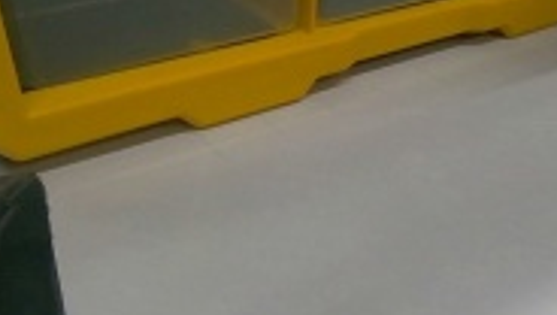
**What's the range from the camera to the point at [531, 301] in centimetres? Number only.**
19.0

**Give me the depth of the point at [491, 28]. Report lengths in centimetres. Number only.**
34.9

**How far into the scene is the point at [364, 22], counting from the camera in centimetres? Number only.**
30.2

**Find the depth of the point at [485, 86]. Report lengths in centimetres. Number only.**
31.1

